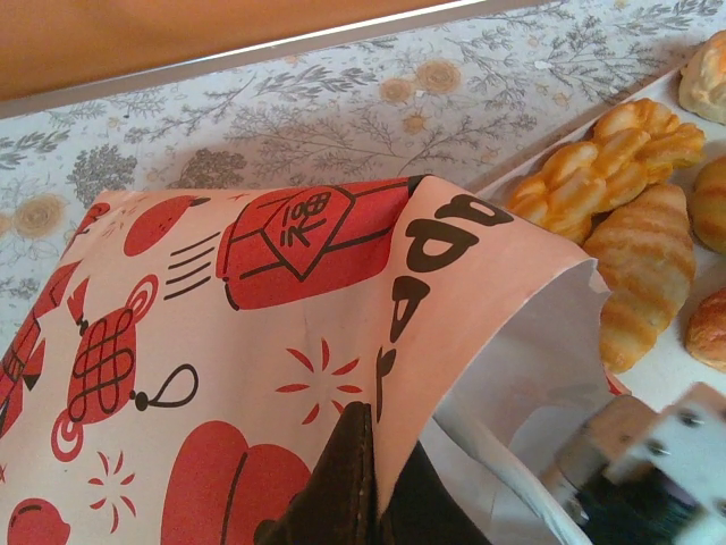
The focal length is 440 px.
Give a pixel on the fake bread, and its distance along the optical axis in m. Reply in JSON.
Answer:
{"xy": [607, 165], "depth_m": 0.320}

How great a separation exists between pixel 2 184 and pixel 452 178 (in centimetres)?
37.8

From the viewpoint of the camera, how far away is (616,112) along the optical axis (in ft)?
1.120

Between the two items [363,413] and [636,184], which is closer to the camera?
[363,413]

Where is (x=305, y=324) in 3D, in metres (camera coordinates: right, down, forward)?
(-0.018, 0.016, 0.137)

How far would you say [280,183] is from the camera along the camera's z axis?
0.360 m

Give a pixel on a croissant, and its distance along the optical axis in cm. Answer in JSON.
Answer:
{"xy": [641, 274], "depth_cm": 27.2}

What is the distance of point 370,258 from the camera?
0.130 metres

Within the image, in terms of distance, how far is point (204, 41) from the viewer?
42.3 cm

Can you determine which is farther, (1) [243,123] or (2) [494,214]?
(1) [243,123]

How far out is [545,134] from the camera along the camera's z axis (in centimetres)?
36.4

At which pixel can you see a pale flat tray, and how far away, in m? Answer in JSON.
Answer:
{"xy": [669, 387], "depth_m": 0.286}

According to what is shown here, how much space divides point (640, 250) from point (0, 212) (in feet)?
1.586

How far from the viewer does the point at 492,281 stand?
0.084 metres

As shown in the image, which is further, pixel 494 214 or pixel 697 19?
pixel 697 19

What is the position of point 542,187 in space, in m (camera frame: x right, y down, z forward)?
(0.131, -0.061, 0.324)

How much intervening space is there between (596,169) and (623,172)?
18 mm

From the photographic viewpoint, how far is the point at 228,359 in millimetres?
148

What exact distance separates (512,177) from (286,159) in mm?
182

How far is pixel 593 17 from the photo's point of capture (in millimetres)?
406
